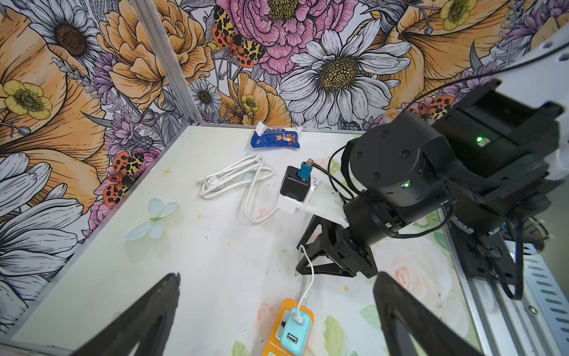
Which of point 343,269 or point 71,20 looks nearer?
point 343,269

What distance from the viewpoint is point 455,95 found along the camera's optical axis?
1.727ft

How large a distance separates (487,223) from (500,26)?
39.3 cm

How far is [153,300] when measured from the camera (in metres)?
0.078

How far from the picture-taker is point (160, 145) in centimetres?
65.8

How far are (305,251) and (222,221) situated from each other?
0.215 meters

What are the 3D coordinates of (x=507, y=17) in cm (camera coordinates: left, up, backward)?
(-46.8, 29.4, -40.6)

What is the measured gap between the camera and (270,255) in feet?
1.235

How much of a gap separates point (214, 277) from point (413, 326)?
358 mm

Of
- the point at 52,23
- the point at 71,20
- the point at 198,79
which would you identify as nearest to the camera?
the point at 52,23

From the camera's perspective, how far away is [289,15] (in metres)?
0.488

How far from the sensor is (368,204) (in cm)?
24.2

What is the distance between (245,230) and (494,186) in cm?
36.9

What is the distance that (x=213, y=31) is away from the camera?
0.556 meters

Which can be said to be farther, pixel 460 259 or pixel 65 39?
pixel 65 39

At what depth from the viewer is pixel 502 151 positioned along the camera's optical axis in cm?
16.4

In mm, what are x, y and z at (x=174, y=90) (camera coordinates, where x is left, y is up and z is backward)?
(364, 267, -698)

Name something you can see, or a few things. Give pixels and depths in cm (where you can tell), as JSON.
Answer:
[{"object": "blue packet", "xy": [276, 138], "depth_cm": 56.4}, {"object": "coiled thick white cord", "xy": [234, 179]}, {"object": "thin white cable", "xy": [312, 277]}, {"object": "teal adapter", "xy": [294, 334], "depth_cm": 23.3}]
